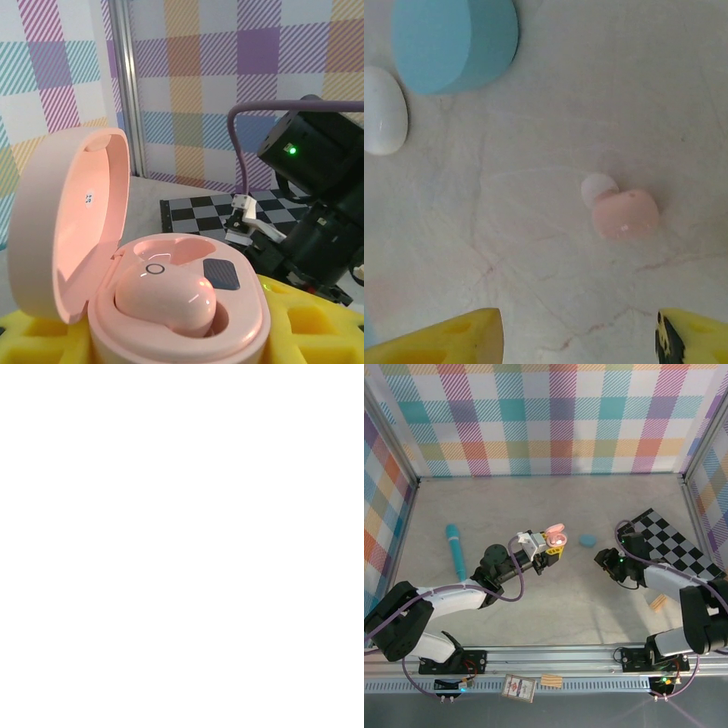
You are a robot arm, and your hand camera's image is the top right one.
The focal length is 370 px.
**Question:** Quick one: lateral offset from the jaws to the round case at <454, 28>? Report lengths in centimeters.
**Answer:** left 4.1

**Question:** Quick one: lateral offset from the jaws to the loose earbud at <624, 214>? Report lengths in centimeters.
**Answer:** right 1.4

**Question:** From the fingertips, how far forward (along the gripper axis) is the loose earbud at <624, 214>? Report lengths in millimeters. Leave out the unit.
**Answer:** 27

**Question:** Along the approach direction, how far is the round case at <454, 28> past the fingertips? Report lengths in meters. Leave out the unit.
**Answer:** 0.064

